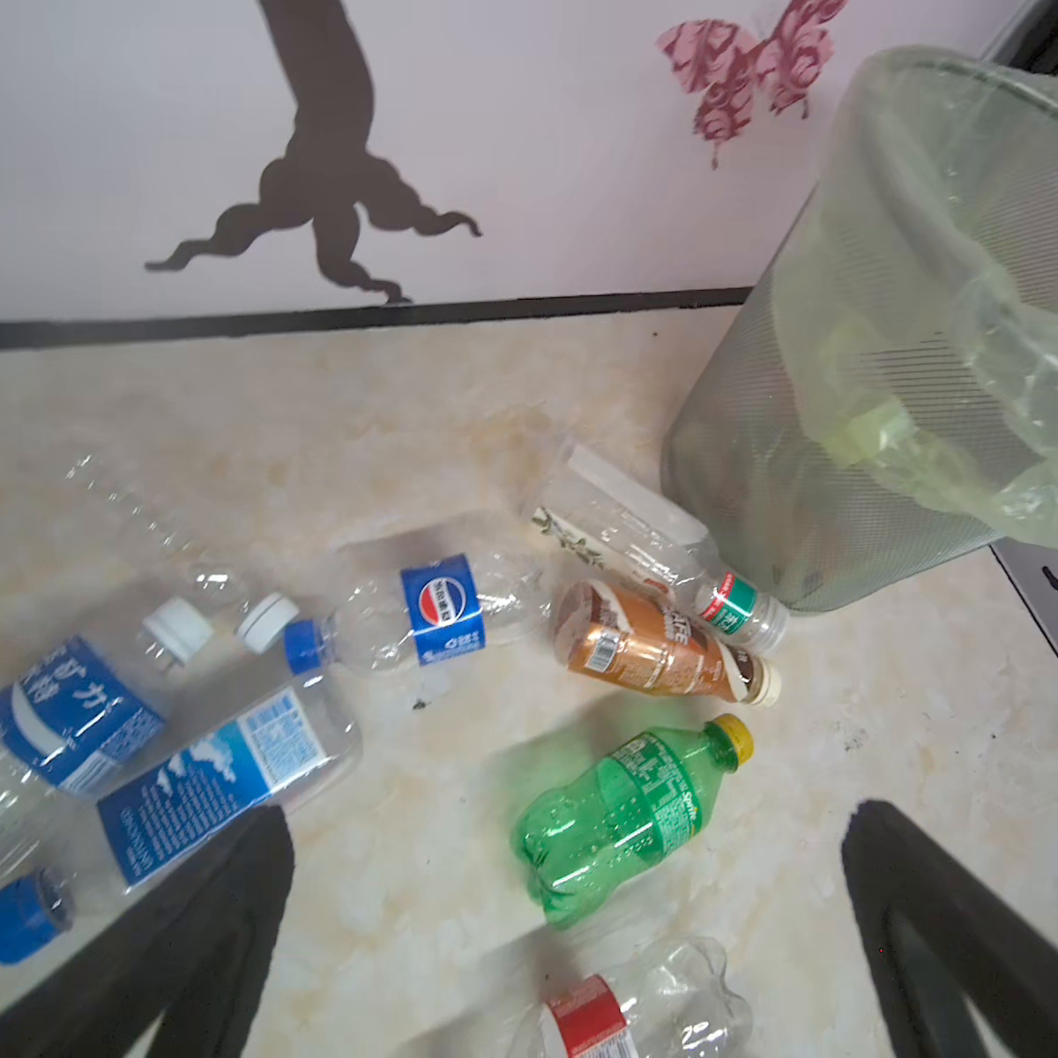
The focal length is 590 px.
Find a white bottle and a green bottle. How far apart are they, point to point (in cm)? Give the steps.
White bottle: at (609, 519), depth ≈ 42.0 cm
Green bottle: at (609, 824), depth ≈ 32.4 cm
Offset across the image ≈ 15.4 cm
Depth offset = 42.0 − 32.4 = 9.6 cm
Total distance = √(offset across the image² + depth offset²) = √(15.4² + 9.6²) = 18.1 cm
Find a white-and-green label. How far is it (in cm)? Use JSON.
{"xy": [644, 755], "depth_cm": 34.9}
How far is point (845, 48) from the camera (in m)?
0.506
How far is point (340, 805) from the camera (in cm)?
34.1
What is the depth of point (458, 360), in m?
0.508
